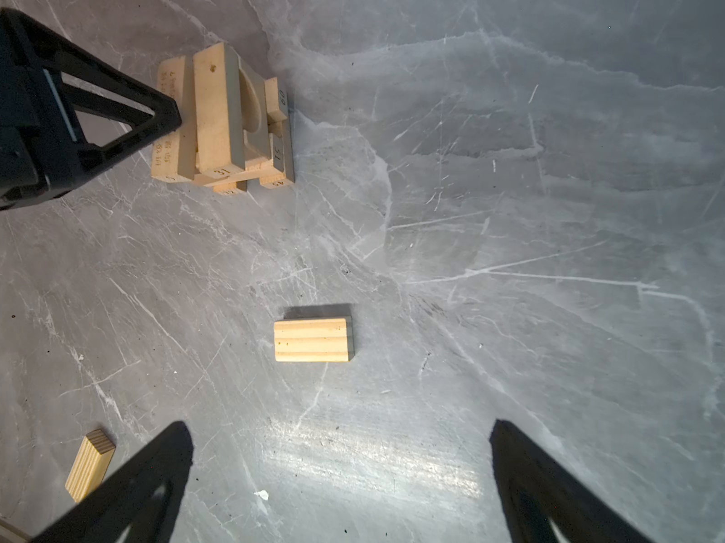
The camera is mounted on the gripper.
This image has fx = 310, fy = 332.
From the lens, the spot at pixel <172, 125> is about 7 inches away.
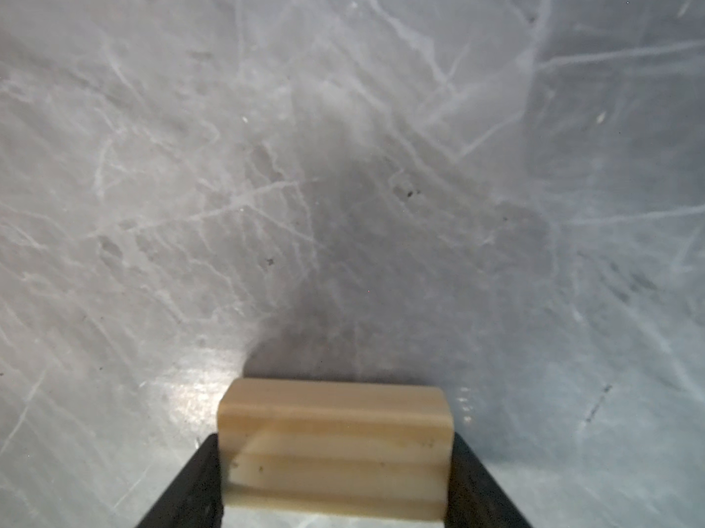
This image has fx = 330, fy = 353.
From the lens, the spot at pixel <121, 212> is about 4 inches away.
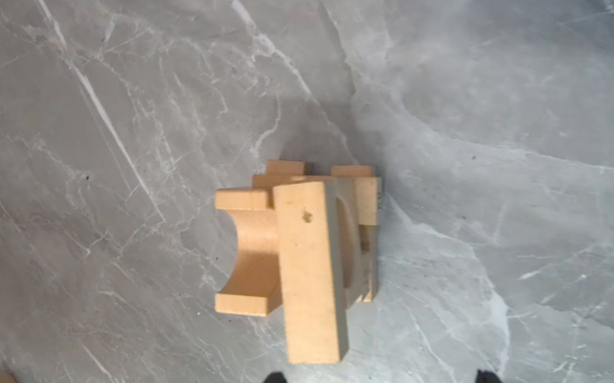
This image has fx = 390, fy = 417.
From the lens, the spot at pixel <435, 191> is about 9 inches away.
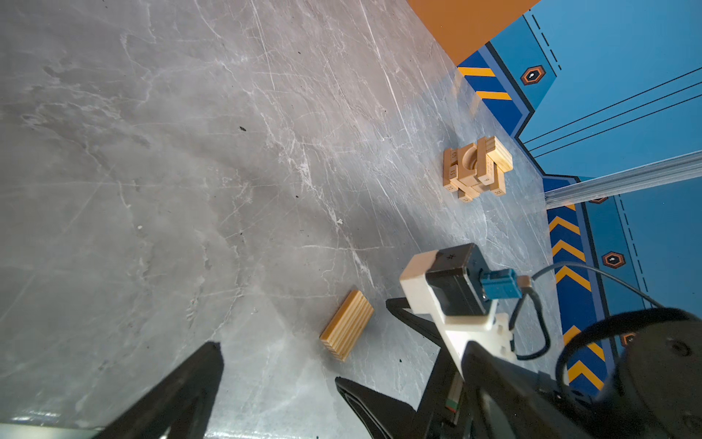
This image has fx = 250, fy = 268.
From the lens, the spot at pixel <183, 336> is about 7 inches away.
